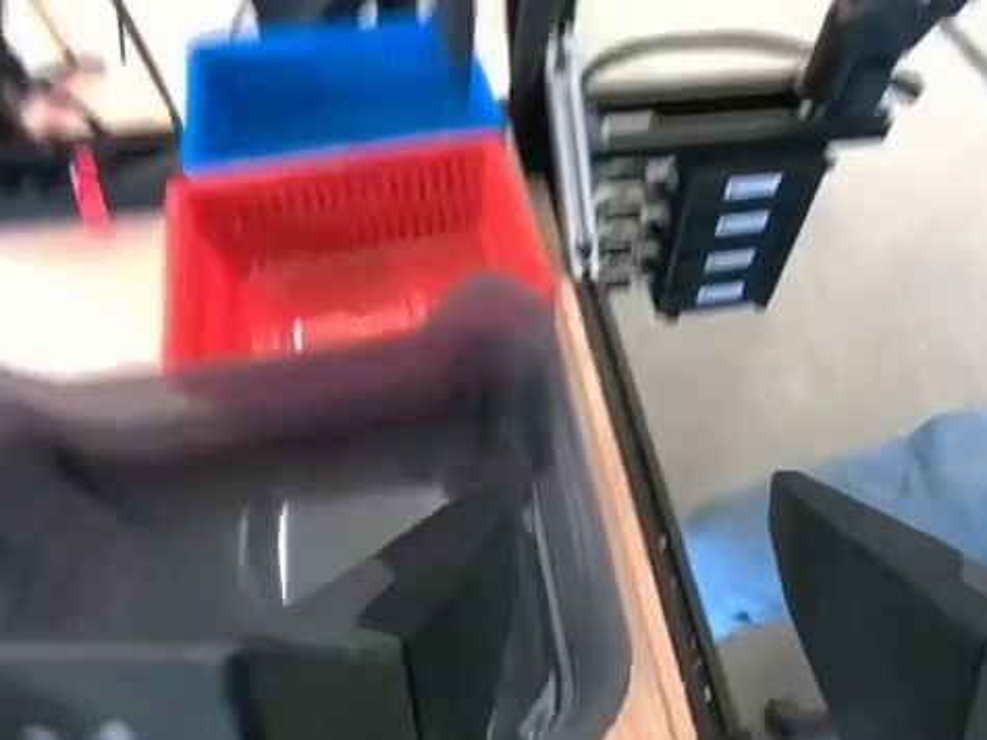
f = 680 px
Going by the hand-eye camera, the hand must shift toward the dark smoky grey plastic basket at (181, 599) down.
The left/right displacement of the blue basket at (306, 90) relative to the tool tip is 18.5 cm to the left.
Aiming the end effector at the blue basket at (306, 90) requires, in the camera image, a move up.
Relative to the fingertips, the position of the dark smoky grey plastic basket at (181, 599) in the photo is lower.
